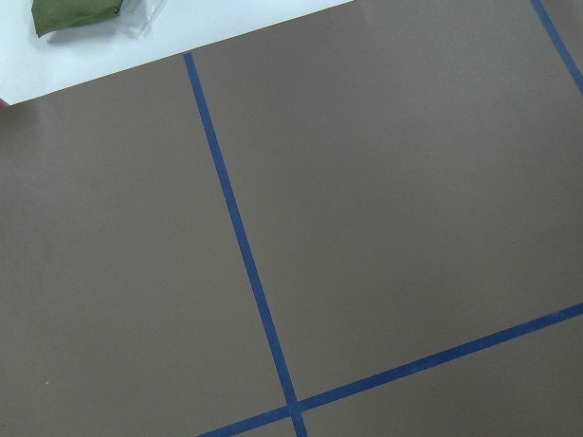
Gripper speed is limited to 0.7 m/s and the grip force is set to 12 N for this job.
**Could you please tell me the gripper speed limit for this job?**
0.7 m/s

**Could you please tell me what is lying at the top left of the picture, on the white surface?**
A green, pouch-like object and clear plastic

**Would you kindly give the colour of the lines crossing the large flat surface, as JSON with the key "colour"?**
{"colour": "blue"}

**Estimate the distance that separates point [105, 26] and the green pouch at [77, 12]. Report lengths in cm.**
4.1cm

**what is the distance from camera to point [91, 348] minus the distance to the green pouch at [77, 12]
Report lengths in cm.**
-17.0cm

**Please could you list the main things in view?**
Lined flat surface, white surface, green item, clear plastic

